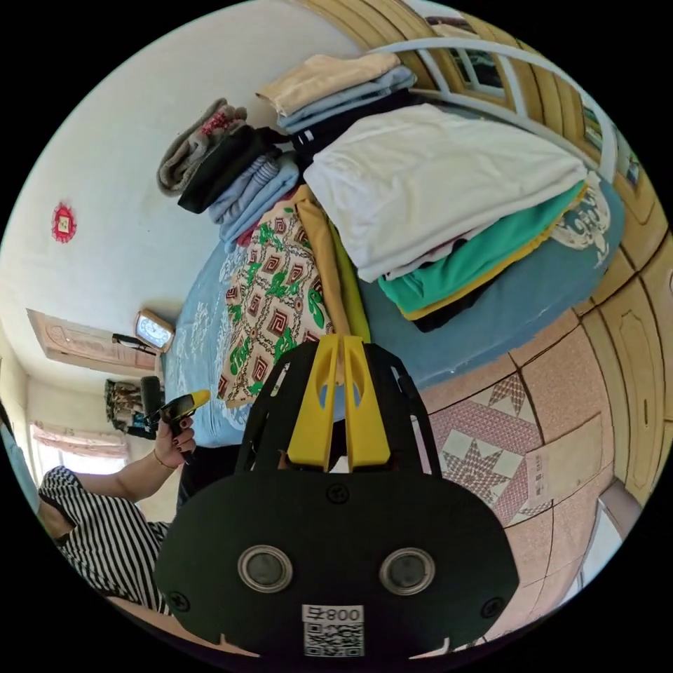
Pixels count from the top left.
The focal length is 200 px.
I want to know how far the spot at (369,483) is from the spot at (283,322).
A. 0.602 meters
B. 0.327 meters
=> B.
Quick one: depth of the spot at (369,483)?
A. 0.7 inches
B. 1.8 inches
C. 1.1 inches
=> B.
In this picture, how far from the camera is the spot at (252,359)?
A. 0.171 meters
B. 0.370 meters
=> B.
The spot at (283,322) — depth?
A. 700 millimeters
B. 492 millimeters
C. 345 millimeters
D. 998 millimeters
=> C.
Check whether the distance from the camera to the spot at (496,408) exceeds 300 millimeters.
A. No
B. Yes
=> B.
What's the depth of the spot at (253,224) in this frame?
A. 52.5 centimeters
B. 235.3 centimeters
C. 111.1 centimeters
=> A.
